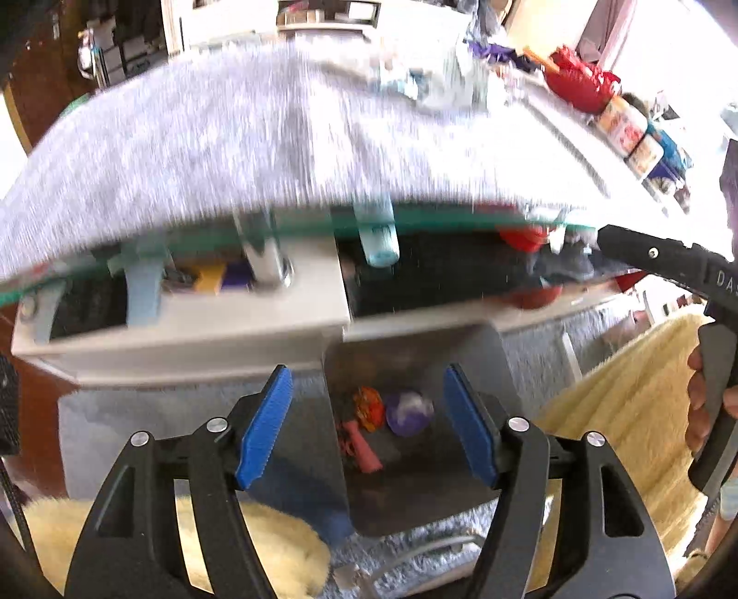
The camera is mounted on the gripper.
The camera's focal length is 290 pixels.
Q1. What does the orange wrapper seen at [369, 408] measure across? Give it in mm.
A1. 27

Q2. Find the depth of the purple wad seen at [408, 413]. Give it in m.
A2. 0.243

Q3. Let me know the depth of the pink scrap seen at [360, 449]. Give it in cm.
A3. 22.2

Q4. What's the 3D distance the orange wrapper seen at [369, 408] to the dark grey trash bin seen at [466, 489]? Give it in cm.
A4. 12.6

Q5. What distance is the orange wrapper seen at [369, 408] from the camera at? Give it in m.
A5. 0.240

